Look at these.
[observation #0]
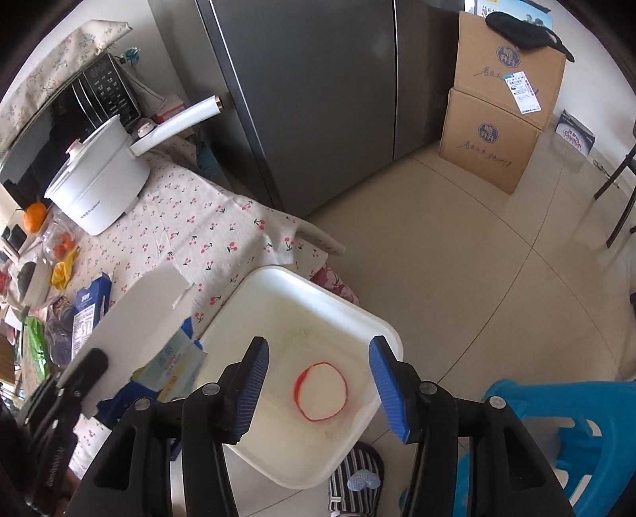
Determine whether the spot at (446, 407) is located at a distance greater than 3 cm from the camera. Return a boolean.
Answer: true
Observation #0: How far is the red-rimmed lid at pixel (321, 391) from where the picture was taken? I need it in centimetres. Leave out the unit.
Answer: 36.8
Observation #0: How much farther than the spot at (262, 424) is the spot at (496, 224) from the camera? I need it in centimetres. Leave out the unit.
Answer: 28.5
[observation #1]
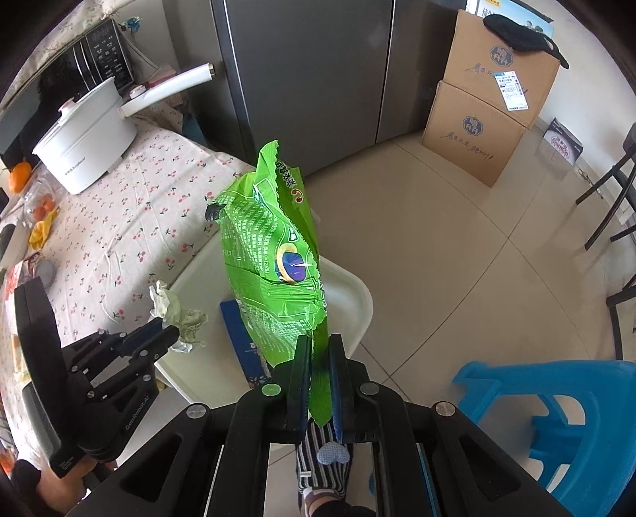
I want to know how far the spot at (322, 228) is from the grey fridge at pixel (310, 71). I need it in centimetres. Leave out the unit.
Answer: 39.5
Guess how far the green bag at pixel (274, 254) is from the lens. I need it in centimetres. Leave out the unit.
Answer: 11.5
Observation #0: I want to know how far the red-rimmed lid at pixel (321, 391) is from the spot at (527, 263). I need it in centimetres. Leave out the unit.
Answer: 68.7
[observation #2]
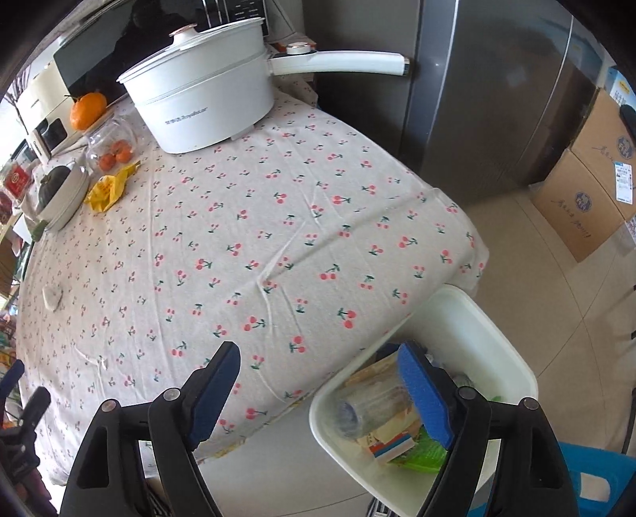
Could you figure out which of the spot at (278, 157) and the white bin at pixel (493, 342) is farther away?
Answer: spot at (278, 157)
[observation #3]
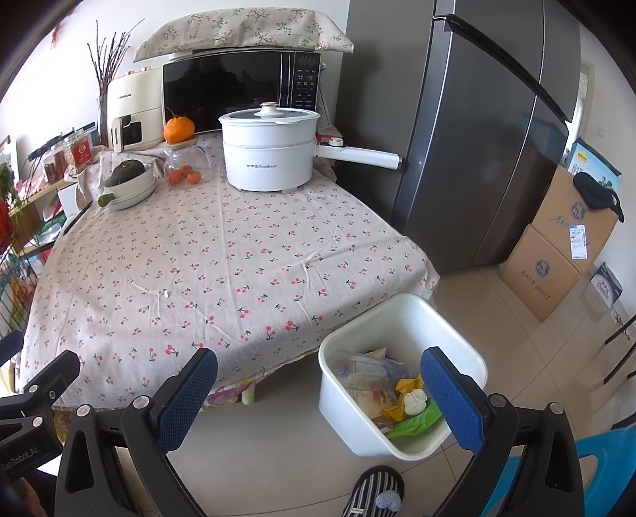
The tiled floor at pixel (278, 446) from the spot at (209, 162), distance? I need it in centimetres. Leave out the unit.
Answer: 70.4
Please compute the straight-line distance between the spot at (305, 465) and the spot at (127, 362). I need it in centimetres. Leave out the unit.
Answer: 40.3
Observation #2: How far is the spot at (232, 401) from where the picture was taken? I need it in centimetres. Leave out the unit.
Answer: 16.9
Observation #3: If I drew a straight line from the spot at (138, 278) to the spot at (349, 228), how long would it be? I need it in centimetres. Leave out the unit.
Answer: 38.8
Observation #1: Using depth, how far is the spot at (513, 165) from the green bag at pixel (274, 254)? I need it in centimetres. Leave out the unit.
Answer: 129.6
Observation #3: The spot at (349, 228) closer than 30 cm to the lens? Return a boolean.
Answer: false
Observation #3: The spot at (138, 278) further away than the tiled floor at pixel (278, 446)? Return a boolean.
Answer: false
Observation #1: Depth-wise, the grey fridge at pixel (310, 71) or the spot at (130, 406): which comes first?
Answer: spot at (130, 406)
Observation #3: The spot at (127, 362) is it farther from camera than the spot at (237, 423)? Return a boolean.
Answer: false
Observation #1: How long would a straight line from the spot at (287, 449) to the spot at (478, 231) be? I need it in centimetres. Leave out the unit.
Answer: 77.5
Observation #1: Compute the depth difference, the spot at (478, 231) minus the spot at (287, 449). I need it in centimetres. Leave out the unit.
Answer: 21.5
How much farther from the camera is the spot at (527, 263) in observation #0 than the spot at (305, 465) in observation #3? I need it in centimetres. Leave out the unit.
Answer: 12.9
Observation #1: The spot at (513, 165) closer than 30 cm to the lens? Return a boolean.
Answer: false
